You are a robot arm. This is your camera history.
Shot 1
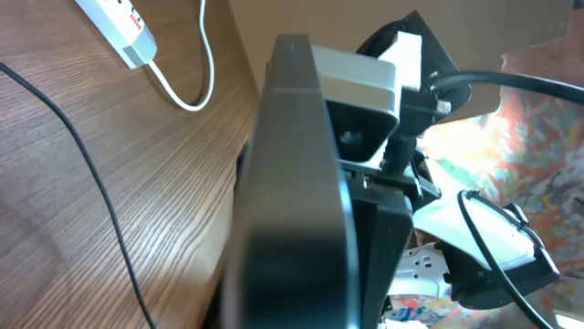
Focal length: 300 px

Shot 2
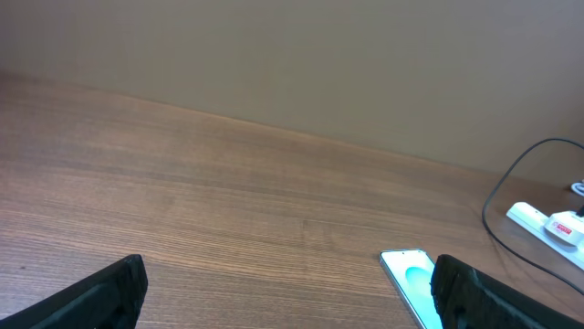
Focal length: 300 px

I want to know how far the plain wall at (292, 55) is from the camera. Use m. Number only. 0.557
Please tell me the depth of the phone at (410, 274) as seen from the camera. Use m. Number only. 0.340
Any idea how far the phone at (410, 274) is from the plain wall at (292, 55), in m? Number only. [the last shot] 0.421
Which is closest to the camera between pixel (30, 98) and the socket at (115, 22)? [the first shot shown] pixel (30, 98)
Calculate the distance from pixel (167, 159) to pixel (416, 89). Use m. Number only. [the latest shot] 0.489
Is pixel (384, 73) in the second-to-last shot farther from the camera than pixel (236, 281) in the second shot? nope
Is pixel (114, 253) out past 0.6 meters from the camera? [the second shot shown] nope
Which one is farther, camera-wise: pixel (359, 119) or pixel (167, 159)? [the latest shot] pixel (359, 119)
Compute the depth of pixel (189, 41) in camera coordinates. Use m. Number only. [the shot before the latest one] 0.539
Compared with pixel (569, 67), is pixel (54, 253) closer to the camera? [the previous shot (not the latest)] yep
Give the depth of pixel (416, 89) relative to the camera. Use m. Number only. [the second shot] 0.600
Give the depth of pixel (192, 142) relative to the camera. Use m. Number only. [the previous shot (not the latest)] 0.497
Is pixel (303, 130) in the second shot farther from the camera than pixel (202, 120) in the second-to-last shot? yep
